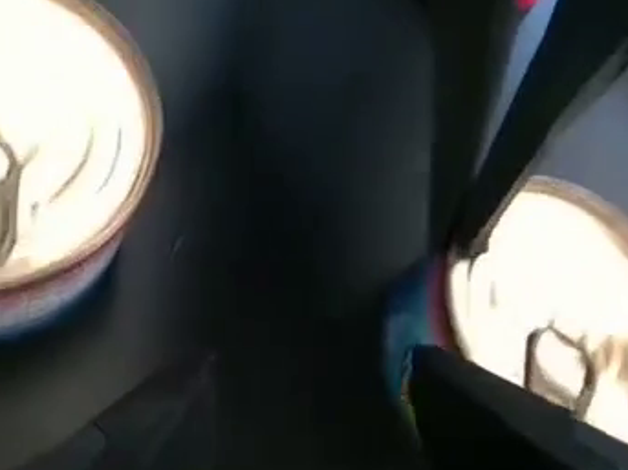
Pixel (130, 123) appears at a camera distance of 0.14 m.
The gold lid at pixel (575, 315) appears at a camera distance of 0.17 m.
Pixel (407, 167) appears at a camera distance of 0.23 m.
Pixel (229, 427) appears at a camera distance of 0.16 m.
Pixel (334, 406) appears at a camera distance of 0.17 m.
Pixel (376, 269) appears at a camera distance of 0.20 m.
